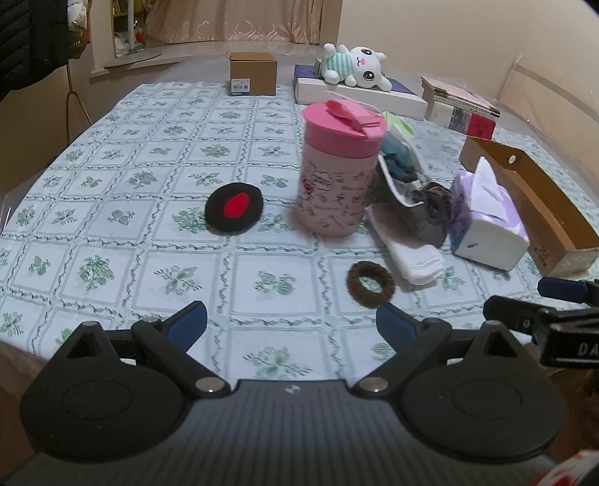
Reading the photo right to left like a line of Arabic text, do you come to the tissue pack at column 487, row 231 before or after the photo's centre?
1) before
2) after
1
Which half of the photo could you skip when looking for the tissue pack, left or right?
1) right
2) left
2
